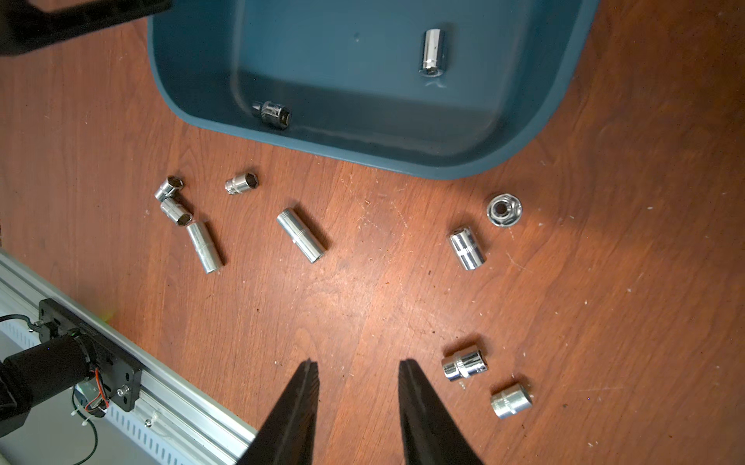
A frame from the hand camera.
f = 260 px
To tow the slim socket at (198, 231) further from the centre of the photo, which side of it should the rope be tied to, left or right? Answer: Left.
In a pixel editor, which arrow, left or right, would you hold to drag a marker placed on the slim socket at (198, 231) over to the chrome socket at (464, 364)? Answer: Right.
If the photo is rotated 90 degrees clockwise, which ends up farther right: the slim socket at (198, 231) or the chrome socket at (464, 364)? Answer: The slim socket.
